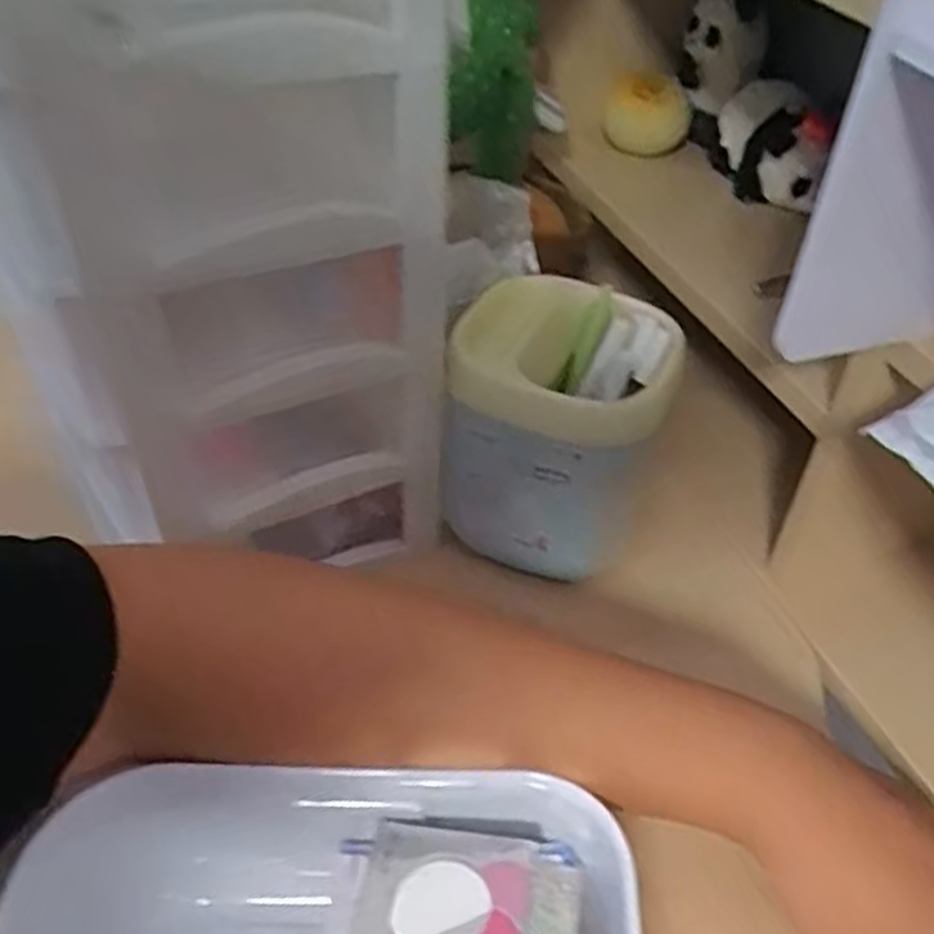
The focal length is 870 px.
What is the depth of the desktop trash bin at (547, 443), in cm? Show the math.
Opposite edges: (564, 277), (564, 581)
Actual span ≈ 15.5 cm
Span in pixels = 581 - 277 = 304 px
Distance = focal length · actual span / span in pixels = 870 · 15.5 / 304 = 44.4 cm
